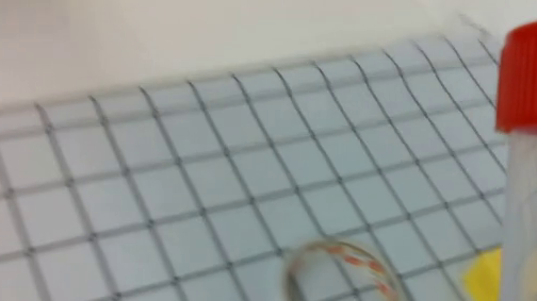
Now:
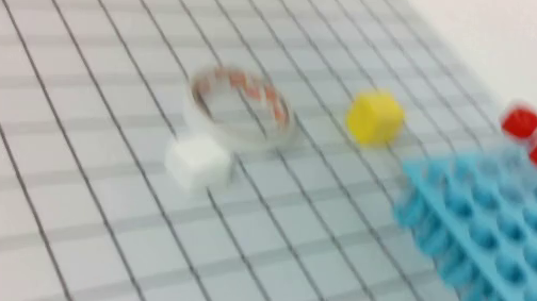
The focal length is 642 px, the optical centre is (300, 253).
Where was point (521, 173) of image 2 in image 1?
out of view
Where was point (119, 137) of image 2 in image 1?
out of view
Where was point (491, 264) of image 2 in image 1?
out of view
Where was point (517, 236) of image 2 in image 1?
out of view
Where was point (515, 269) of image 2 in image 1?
out of view
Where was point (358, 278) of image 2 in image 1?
out of view
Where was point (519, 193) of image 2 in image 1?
out of view
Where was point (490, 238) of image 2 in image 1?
out of view
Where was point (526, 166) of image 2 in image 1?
out of view
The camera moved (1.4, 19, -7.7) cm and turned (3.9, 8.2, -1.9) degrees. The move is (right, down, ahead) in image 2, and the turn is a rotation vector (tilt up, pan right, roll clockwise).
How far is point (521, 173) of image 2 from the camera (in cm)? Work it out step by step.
In image 1: out of view, so can't triangulate
Estimated depth: about 50.8 cm
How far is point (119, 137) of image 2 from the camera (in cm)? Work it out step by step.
In image 1: out of view, so can't triangulate
Estimated depth: about 48.1 cm
